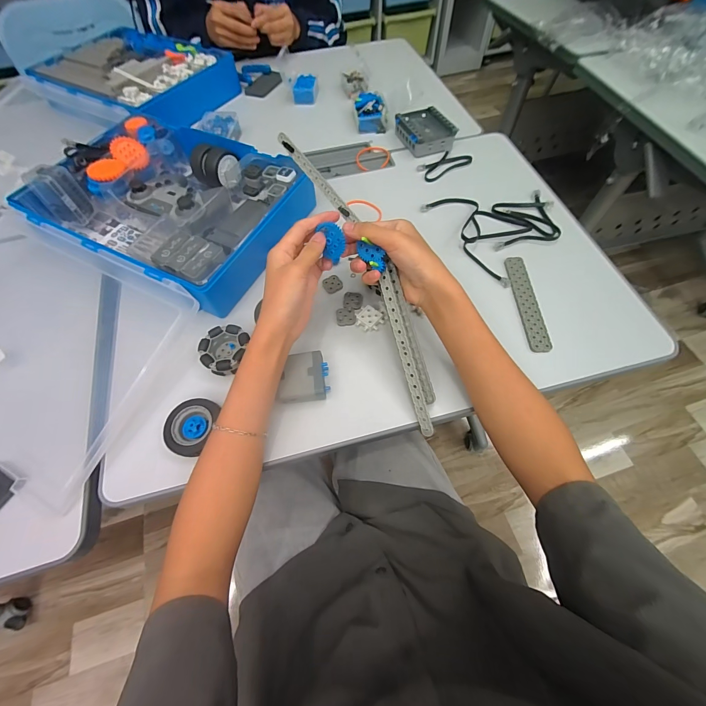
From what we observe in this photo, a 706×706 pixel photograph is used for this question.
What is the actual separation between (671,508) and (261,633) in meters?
1.077

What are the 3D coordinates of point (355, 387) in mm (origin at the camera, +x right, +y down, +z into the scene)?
(3, 42, 380)

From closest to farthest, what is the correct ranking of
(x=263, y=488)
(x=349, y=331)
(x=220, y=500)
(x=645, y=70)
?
(x=220, y=500) → (x=349, y=331) → (x=263, y=488) → (x=645, y=70)

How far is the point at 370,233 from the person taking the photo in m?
0.329

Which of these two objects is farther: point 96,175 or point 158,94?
point 158,94

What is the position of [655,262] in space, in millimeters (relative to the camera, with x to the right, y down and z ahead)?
(1140, -342, 1192)

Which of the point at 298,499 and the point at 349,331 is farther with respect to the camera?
the point at 298,499

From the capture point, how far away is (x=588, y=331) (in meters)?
0.496

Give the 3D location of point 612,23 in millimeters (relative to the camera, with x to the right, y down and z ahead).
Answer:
(590, -749, 718)

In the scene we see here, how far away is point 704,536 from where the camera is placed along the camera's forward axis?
2.651ft

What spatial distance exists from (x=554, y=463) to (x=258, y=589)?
0.381 metres

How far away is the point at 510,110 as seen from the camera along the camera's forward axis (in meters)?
1.022

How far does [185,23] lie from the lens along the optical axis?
0.793 m

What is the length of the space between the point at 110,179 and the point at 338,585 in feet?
2.129

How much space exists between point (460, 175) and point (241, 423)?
0.535 metres

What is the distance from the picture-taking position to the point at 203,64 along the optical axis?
2.104ft

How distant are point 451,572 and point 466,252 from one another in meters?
0.422

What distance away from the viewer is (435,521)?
41.0 cm

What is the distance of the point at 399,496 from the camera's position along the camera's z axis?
0.442m

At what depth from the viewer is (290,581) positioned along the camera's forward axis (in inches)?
15.51

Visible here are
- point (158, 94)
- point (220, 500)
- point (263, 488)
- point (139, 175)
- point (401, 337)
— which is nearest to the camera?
point (220, 500)

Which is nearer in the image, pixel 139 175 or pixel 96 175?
pixel 96 175

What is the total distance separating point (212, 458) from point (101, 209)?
1.598ft
